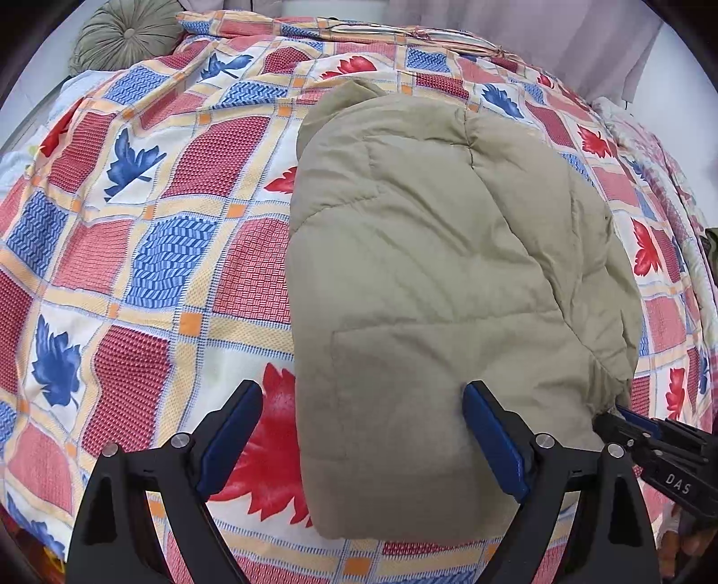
In this image, the depth of pixel 193,258 is roughly 21.6 cm.
In this image, the depth of pixel 238,500 is roughly 16.0 cm.
In this image, the depth of pixel 357,99 is roughly 18.0 cm.
In this image, the depth of pixel 465,350 is roughly 11.7 cm.
In this image, the depth of pixel 466,84 is roughly 35.9 cm.
In this image, the depth of pixel 483,209 is roughly 13.8 cm.
